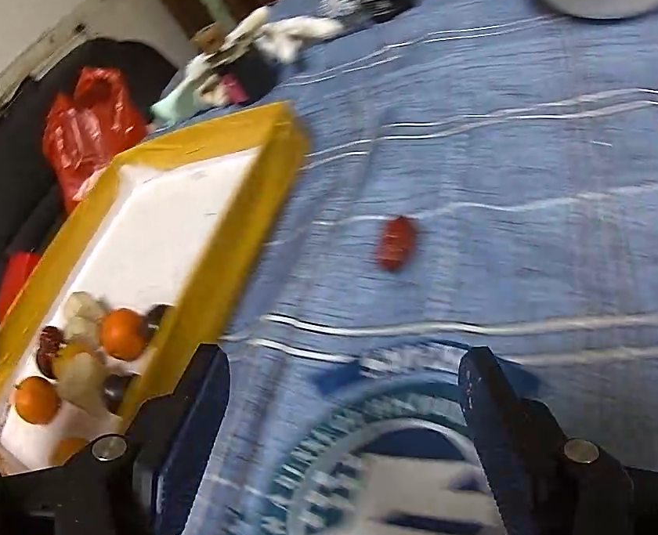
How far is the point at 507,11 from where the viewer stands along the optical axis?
350 millimetres

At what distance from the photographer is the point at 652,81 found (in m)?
0.227

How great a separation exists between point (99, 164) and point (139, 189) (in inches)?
22.37

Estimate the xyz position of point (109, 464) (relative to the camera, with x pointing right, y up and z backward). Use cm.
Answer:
(-3.9, -3.5, -7.4)

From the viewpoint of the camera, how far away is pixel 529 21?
0.327 metres

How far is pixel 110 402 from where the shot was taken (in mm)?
254

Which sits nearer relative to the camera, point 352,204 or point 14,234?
point 352,204

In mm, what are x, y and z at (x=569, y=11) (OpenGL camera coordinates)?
(186, 195, -300)

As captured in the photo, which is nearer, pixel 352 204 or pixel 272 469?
pixel 272 469

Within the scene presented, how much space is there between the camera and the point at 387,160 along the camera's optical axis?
0.979ft

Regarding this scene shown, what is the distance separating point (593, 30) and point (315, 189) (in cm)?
23.8

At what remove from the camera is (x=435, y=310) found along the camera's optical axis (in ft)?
0.706

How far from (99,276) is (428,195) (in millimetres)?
298

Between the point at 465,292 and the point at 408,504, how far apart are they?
0.097 metres

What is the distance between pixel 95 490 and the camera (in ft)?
0.220

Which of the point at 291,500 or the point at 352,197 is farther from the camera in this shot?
the point at 352,197

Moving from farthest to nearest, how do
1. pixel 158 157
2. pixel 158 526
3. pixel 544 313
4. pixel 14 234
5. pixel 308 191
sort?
pixel 14 234
pixel 158 157
pixel 308 191
pixel 544 313
pixel 158 526

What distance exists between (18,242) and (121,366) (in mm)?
1028

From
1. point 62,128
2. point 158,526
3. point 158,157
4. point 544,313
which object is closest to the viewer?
point 158,526

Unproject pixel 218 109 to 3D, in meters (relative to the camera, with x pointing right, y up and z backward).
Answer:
(-0.123, 0.173, -0.501)

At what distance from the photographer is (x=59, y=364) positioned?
0.934ft

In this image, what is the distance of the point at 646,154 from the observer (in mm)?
202

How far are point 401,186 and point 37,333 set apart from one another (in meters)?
0.340
